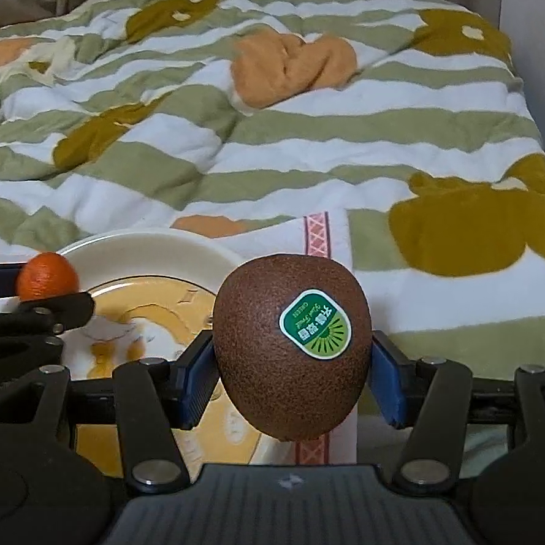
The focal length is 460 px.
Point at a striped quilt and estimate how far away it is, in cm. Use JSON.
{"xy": [252, 143], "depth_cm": 68.0}
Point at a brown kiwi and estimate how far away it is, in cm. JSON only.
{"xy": [292, 354], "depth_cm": 11.6}
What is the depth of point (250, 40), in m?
0.764
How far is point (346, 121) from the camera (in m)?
0.678
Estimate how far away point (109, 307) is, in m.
0.272
